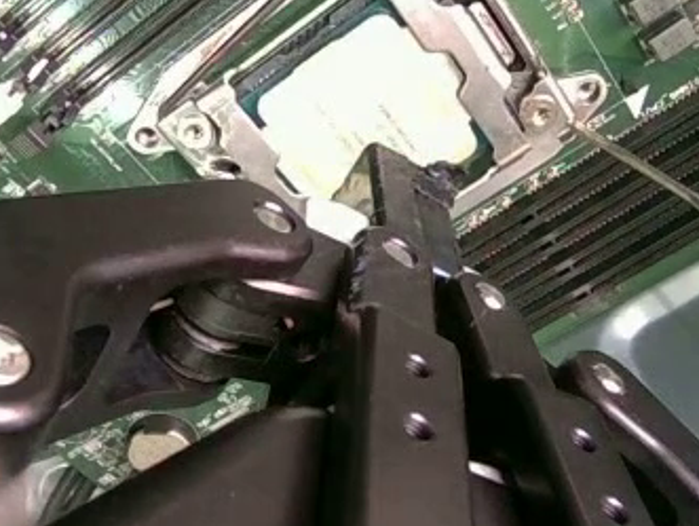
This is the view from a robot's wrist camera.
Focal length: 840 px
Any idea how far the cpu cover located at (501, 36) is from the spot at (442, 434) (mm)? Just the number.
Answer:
132
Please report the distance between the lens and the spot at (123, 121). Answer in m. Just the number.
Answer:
0.204
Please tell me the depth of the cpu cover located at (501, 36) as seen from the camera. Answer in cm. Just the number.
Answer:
19.3
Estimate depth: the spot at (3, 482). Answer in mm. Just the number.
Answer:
70
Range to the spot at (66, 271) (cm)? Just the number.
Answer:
8.3
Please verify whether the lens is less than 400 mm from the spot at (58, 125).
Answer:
yes
